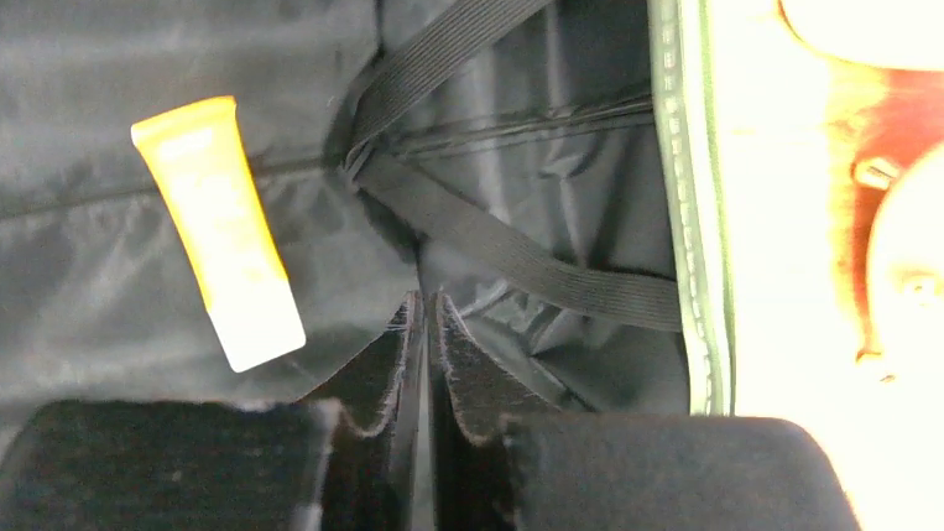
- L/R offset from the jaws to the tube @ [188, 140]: Left 0.10 meters.
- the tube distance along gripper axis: 0.09 meters.
